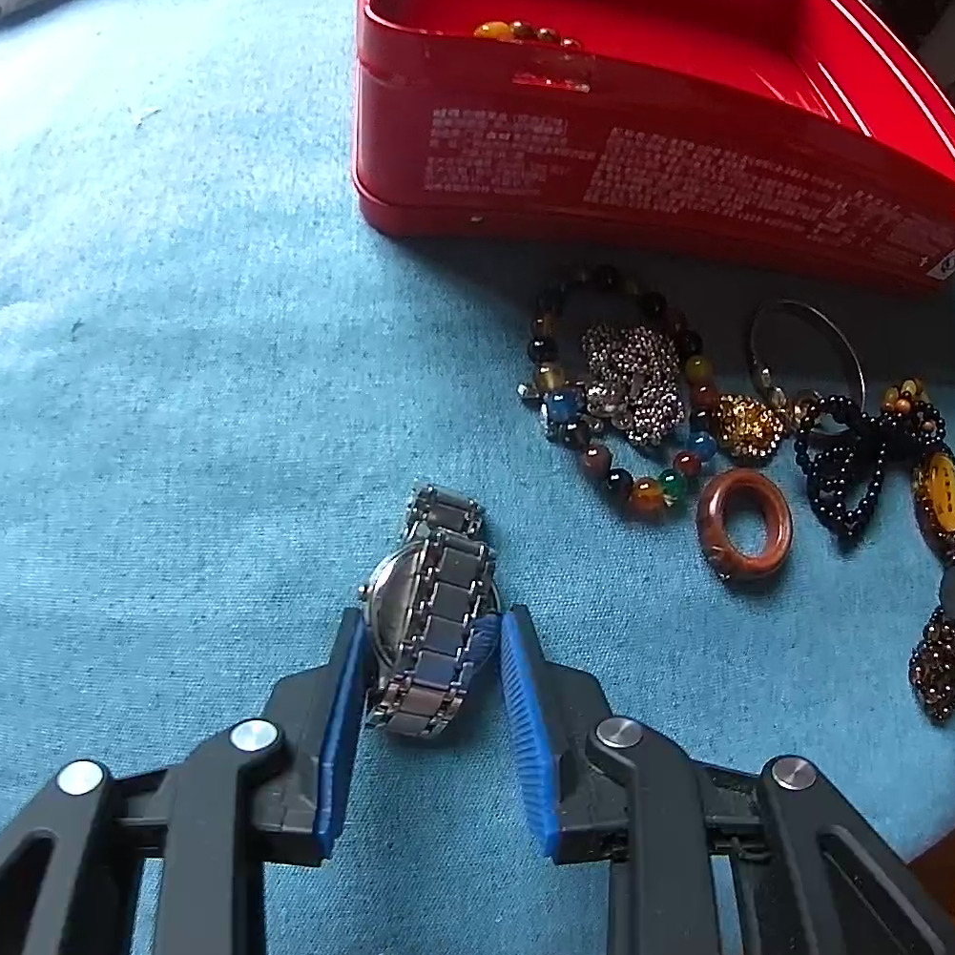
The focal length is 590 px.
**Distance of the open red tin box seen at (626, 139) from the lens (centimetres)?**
12.2 centimetres

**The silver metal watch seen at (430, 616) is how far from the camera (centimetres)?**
11.4 centimetres

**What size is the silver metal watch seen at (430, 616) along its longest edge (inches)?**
2.2 inches

